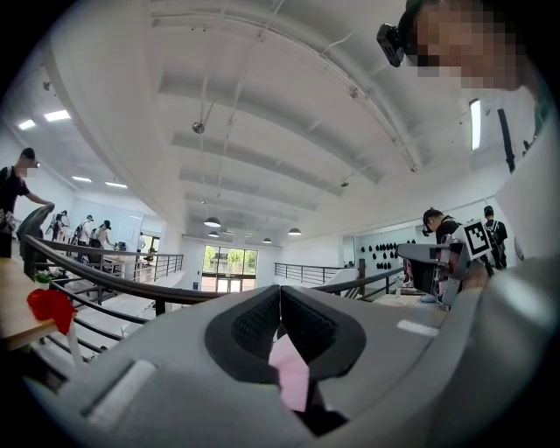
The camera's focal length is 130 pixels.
Give me the depth of the spot at [318, 148]. Answer in metres.
Answer:
2.77
Work out how far the spot at [179, 166] is from the camera's viewpoint. Answer in metres.
Answer:
3.63
Give me the depth of the spot at [323, 229]. Answer in metres.
Answer:
5.89
